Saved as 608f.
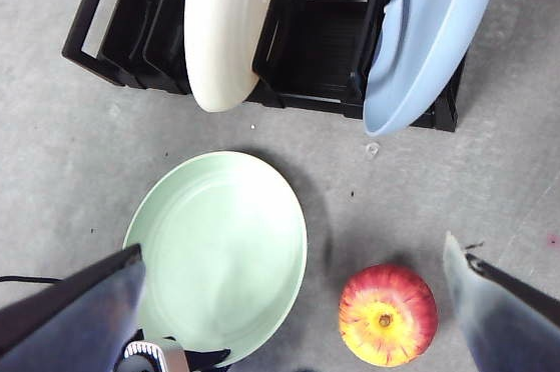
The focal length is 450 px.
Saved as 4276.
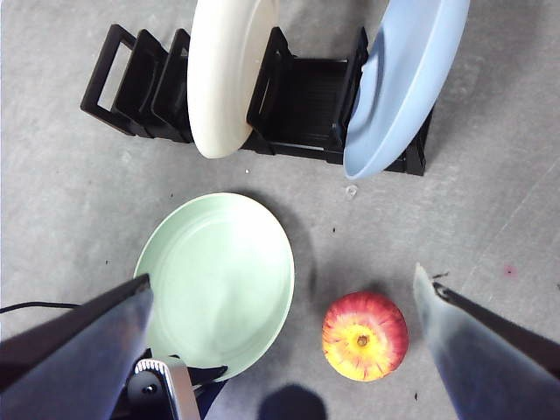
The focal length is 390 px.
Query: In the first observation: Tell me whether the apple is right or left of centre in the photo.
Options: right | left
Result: right
